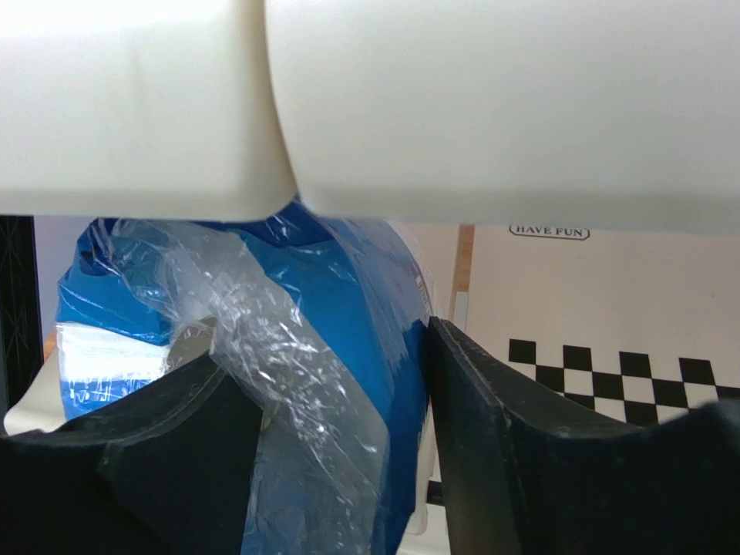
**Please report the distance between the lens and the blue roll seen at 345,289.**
11.8 cm

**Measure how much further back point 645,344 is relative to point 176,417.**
15.5 cm

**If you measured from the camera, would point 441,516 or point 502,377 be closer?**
point 502,377

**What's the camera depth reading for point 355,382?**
11.5 cm

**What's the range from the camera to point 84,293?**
12.4 cm

